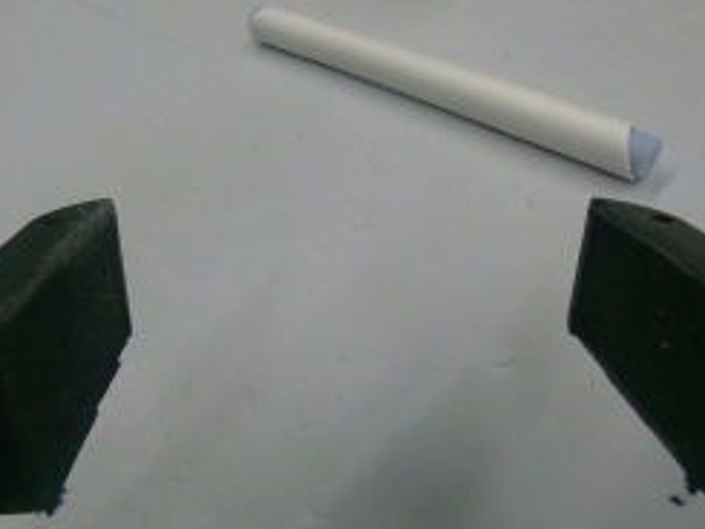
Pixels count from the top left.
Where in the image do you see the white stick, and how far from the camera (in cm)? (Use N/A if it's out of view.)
<450, 81>, 18 cm
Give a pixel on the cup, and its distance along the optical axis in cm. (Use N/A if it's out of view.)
N/A
